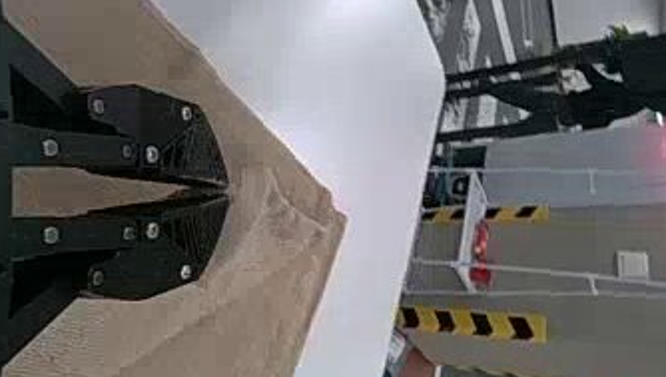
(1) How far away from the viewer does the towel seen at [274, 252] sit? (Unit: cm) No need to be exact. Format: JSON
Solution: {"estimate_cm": 37}
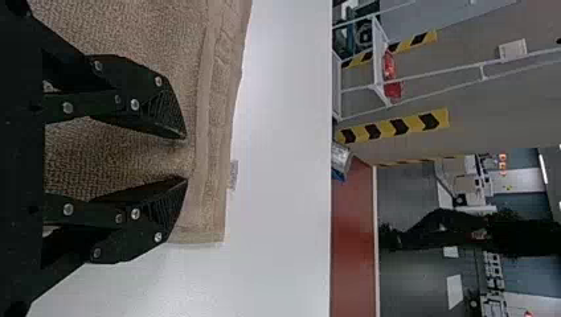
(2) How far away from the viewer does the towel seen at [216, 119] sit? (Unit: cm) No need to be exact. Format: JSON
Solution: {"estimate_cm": 24}
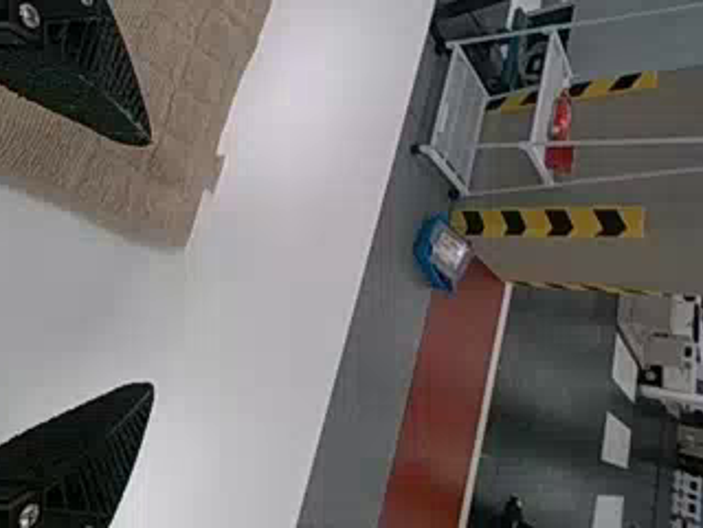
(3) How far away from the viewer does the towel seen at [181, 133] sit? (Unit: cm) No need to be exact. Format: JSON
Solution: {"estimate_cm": 29}
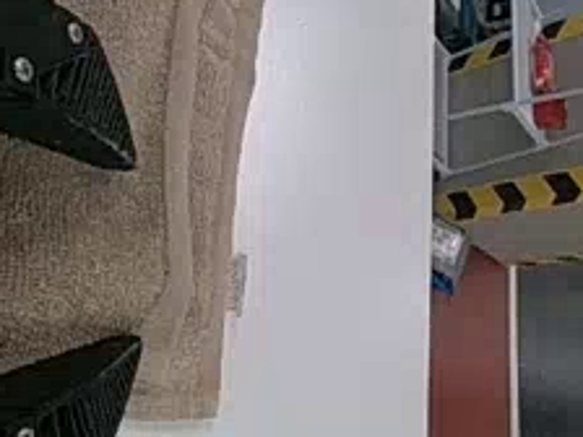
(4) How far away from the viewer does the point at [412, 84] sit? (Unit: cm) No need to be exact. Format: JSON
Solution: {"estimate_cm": 40}
